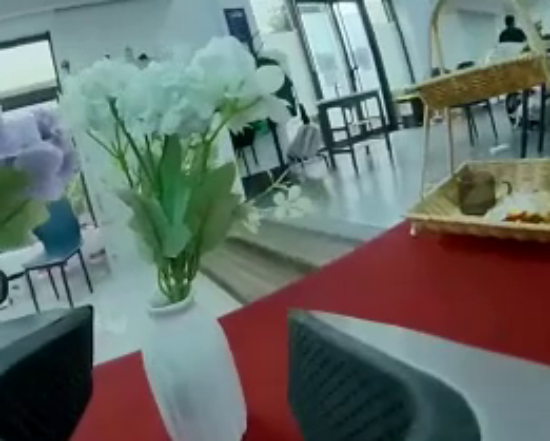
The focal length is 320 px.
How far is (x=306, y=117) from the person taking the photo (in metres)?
3.83

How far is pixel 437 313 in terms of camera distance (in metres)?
0.32

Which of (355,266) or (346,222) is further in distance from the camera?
(346,222)

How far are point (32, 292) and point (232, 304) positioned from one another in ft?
5.64

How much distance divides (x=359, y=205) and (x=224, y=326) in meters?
2.08

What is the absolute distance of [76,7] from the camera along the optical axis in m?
2.33

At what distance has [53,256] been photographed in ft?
6.99

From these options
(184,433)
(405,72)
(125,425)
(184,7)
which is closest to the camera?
(184,433)

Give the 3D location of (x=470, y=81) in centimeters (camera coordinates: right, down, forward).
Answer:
(23.9, -15.0, 34.5)

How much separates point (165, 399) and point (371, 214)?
2051mm

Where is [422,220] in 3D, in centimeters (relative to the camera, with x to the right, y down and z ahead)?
(20.0, 0.4, 44.0)

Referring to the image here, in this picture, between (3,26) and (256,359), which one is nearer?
(256,359)

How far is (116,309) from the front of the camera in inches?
84.76

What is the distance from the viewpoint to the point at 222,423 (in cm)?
21.0

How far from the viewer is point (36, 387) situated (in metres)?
0.06

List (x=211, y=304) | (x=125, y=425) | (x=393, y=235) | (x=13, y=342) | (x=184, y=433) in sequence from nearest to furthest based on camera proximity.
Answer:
(x=13, y=342) < (x=184, y=433) < (x=125, y=425) < (x=393, y=235) < (x=211, y=304)

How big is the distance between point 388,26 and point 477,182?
5.50 m

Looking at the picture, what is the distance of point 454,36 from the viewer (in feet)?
15.51

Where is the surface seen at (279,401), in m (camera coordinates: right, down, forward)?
(0.009, 0.149, 0.258)

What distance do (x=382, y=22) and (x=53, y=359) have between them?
590.4 centimetres

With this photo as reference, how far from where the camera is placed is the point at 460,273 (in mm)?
375

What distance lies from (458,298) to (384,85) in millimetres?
5158

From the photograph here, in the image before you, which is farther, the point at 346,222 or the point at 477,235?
the point at 346,222
